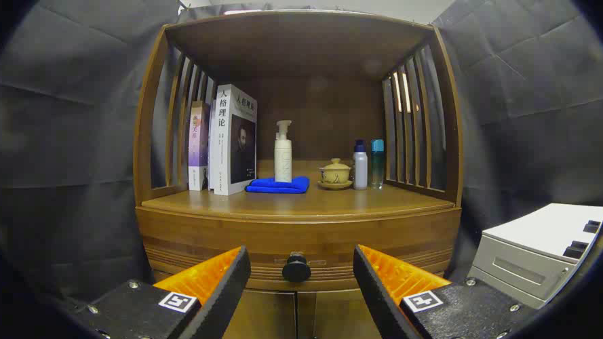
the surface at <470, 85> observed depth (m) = 0.88
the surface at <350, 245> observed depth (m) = 0.30
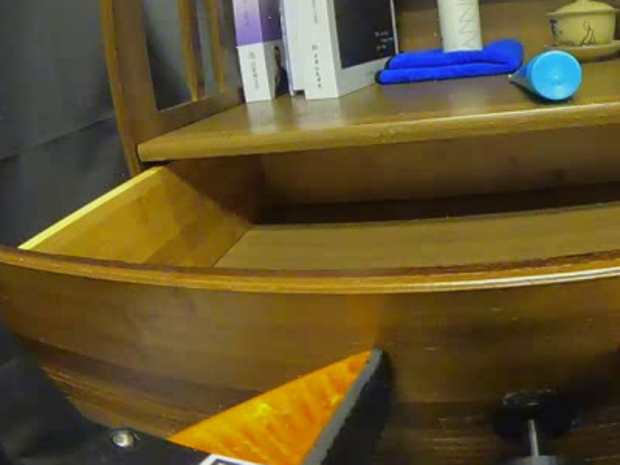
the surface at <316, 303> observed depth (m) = 0.15
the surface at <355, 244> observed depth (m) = 0.41
